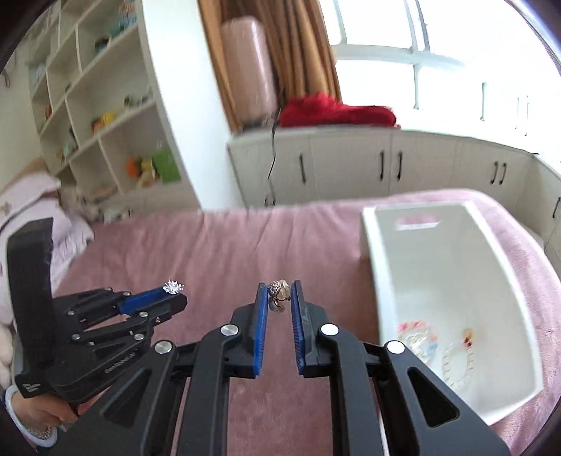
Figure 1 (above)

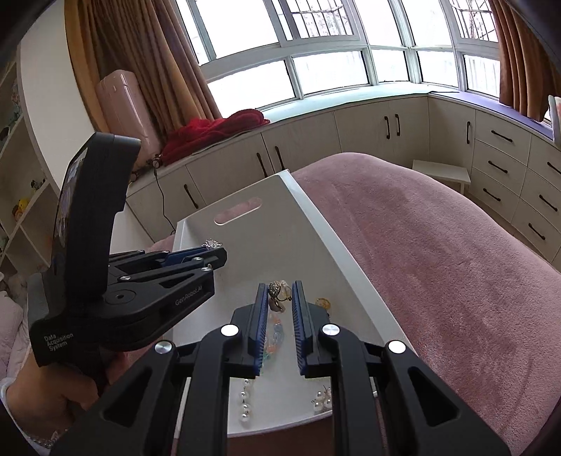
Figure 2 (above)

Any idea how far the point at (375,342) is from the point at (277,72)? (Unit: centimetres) ~161.6 centimetres
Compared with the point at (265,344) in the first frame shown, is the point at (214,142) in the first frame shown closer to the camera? No
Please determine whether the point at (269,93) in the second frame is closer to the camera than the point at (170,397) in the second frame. No
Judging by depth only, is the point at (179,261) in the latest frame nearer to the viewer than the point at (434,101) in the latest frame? Yes
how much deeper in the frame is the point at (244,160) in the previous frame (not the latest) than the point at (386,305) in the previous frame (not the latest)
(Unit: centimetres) ~75.5 centimetres
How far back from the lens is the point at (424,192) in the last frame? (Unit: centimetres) ~28.1 centimetres
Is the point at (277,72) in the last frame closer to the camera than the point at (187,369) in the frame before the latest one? No
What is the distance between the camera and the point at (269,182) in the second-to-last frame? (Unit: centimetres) ~97.0 centimetres
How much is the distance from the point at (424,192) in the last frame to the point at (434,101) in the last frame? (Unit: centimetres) ~111.9 centimetres
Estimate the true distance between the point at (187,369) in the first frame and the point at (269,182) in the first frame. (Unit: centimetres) ~95.2 centimetres
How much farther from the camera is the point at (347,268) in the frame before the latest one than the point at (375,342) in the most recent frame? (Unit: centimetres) 20.8 centimetres
